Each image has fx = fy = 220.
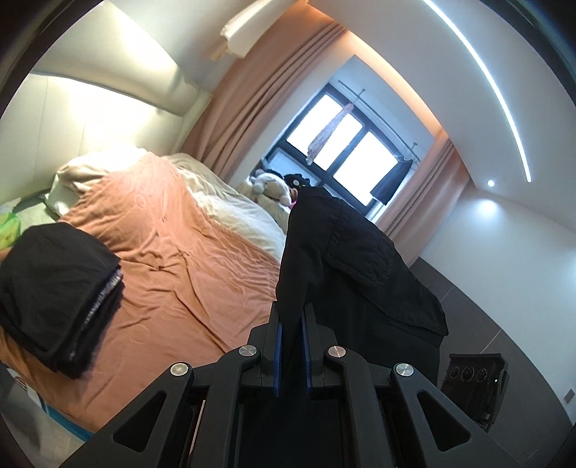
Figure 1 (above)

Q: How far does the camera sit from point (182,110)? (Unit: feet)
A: 3.8
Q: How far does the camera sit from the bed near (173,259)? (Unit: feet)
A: 2.2
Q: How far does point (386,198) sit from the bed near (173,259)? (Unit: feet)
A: 6.9
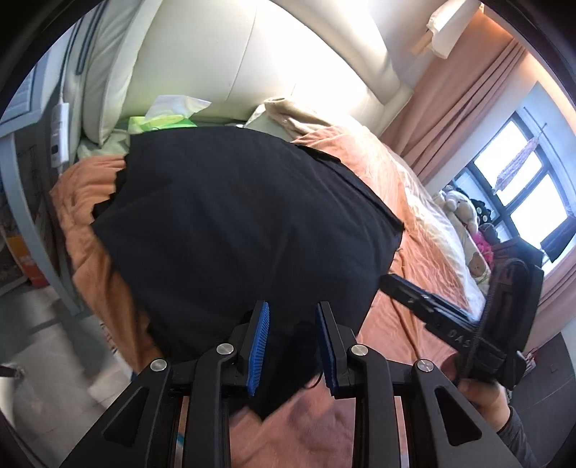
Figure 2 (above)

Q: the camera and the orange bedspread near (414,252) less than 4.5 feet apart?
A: Yep
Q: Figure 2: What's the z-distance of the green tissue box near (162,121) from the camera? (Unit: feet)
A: 1.0
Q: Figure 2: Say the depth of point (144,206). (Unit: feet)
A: 0.4
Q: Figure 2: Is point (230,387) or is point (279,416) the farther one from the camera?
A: point (279,416)
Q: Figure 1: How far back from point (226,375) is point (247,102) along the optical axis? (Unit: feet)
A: 4.2
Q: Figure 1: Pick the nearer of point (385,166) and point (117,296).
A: point (117,296)
